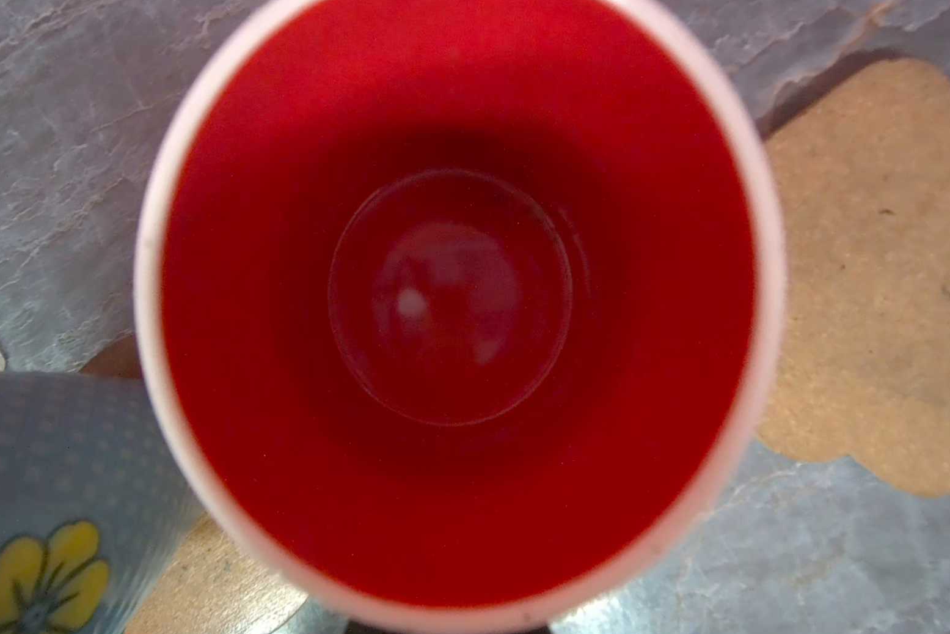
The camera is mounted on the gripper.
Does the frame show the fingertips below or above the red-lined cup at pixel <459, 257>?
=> In the frame, the fingertips are below the red-lined cup at pixel <459, 257>.
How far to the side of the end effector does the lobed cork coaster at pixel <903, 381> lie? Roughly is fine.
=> It's 15 centimeters right.
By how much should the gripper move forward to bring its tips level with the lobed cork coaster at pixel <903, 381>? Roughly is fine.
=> Still 5 centimeters.
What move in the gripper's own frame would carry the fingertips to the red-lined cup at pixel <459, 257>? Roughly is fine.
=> The fingertips need to go 1 centimeter right, 4 centimeters up and 6 centimeters forward.
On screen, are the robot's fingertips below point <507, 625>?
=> No.
